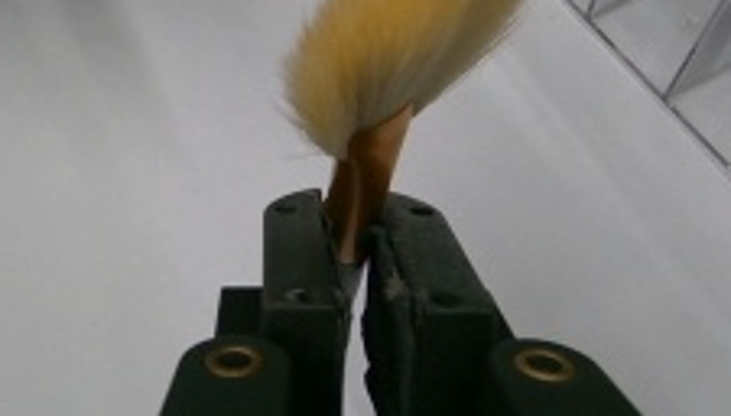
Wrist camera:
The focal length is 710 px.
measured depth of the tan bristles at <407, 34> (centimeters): 9.0
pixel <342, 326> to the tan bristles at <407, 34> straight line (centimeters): 3.7
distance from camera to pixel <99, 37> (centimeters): 28.0
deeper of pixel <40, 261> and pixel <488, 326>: pixel <40, 261>
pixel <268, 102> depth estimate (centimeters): 26.3
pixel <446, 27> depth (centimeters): 9.1
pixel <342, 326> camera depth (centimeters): 8.0
